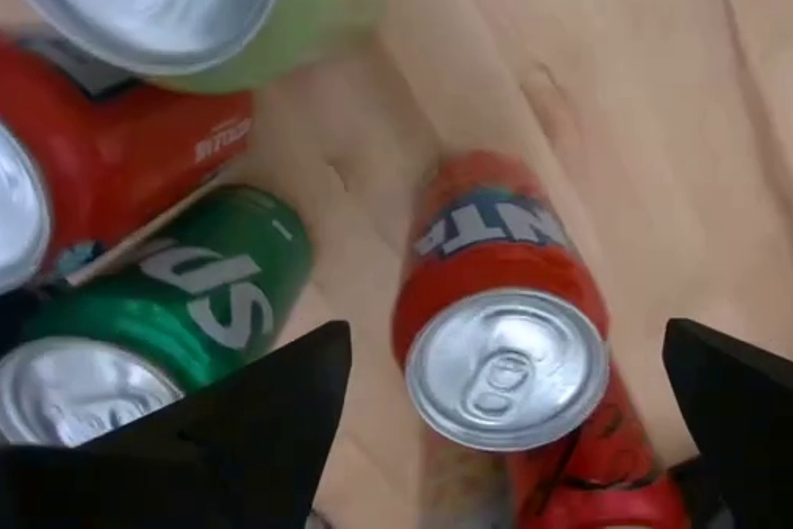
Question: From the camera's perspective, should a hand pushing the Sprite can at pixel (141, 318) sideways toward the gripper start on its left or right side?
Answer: Left.

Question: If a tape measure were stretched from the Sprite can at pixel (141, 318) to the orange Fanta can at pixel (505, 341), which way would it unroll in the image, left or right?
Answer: Right.

